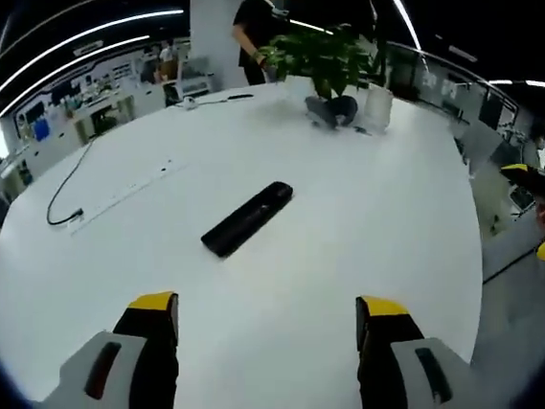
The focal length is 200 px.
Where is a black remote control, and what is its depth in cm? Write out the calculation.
Pixel: (247, 218)
Opposite edges: (240, 207), (258, 229)
Size in the image = sqrt((258 - 240)^2 + (229 - 207)^2) = 28 px
True size ≈ 3.9 cm
Depth = focal length * true size / size in the image = 200 * 3.9 / 28 = 27.9 cm
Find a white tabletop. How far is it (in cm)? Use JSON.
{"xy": [383, 237], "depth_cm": 24.5}
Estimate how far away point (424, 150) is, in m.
0.47
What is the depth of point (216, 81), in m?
2.40
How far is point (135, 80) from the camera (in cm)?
208.2
